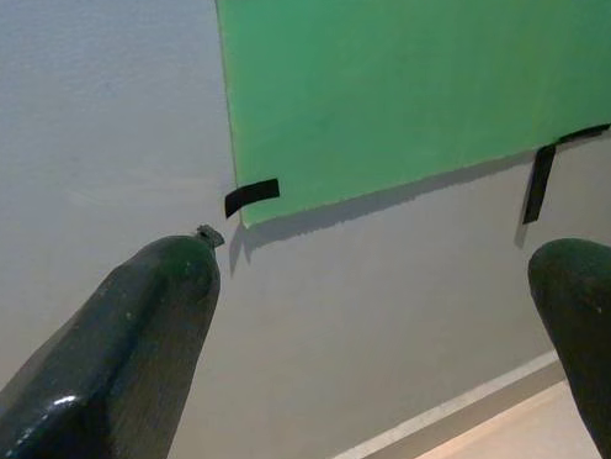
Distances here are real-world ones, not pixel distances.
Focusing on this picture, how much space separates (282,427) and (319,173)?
36.3 centimetres

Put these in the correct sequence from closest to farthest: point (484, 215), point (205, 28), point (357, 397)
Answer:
point (205, 28) < point (484, 215) < point (357, 397)

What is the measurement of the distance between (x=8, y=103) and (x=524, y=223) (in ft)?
1.680

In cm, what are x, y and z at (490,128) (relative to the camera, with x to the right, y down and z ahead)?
(17.1, -9.3, 45.4)

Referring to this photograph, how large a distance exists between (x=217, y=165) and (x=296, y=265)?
13.4 centimetres

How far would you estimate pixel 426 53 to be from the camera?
376 millimetres

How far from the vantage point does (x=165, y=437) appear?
0.267ft

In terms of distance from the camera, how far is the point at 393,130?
0.408 metres

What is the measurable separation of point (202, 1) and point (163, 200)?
0.138 metres

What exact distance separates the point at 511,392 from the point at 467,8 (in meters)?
0.682

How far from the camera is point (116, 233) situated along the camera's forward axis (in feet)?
1.205

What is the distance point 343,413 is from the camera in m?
0.678

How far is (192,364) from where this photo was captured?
0.095 metres

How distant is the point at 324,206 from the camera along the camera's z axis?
0.431 m

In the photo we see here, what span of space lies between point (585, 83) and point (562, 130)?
0.051m

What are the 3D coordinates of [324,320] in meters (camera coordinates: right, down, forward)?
(0.020, 0.093, 0.523)

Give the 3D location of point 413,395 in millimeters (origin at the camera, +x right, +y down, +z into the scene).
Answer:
(158, 243, 741)

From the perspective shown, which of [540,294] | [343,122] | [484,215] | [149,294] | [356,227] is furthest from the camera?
[484,215]

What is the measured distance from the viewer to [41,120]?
0.305m

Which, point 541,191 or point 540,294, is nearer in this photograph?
point 540,294

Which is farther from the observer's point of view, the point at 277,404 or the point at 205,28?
the point at 277,404

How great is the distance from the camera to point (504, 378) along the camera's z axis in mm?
818

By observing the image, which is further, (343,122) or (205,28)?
(343,122)
